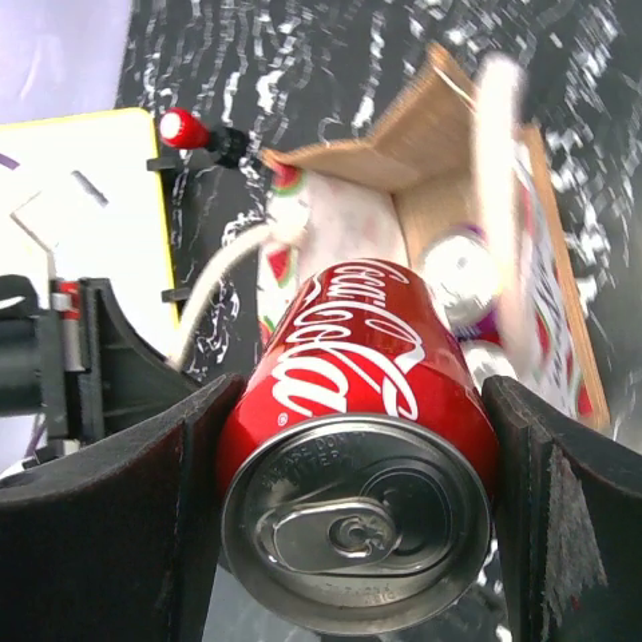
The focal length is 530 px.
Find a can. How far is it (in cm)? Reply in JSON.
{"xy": [359, 447], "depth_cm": 10.2}
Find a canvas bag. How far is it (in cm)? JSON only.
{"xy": [379, 194], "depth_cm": 40.3}
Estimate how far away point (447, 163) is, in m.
0.358
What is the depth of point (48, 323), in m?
0.270
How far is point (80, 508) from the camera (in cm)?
6.8
